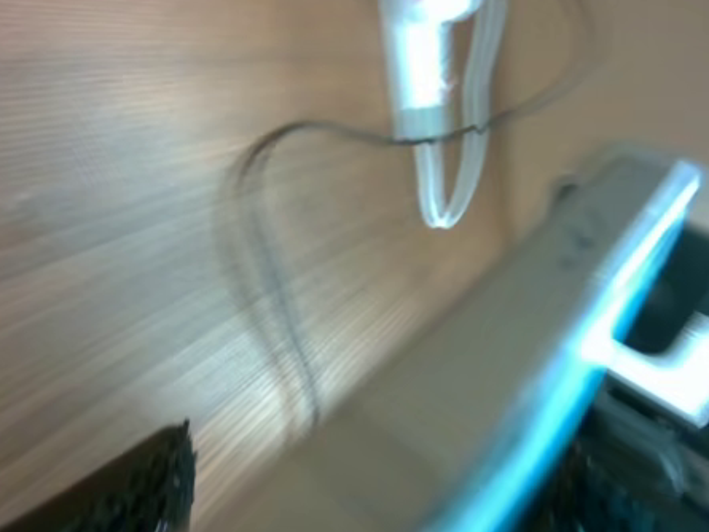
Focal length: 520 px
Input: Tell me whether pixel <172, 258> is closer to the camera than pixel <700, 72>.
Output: yes
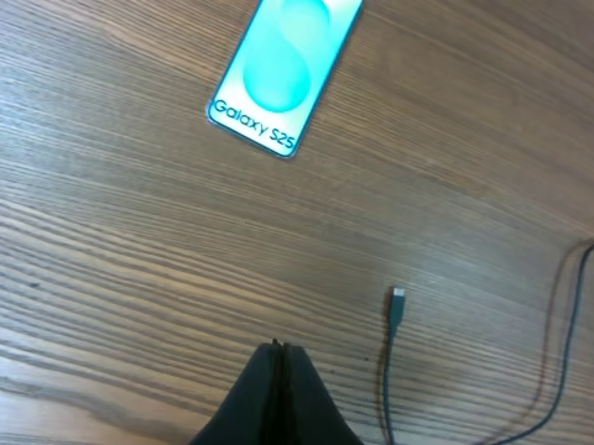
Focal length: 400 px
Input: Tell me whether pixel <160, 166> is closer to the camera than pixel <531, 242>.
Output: yes
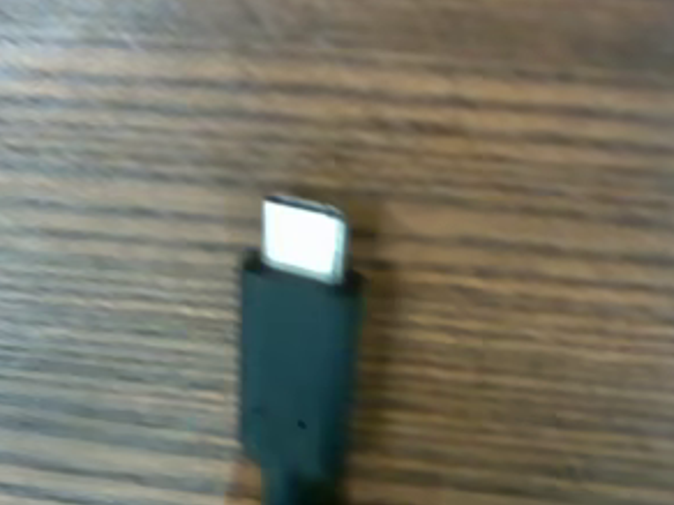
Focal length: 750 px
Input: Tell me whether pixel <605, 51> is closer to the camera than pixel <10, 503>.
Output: yes
